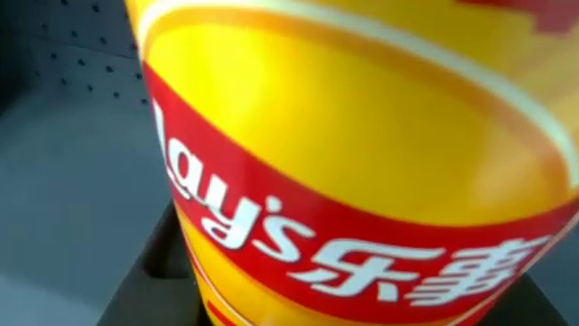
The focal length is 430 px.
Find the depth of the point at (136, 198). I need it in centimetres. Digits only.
29.5
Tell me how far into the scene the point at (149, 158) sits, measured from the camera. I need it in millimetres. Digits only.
322
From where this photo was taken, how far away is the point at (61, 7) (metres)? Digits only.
0.306
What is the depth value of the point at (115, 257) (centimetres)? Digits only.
26.1
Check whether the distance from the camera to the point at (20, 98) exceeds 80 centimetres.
no
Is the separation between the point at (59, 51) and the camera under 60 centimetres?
yes
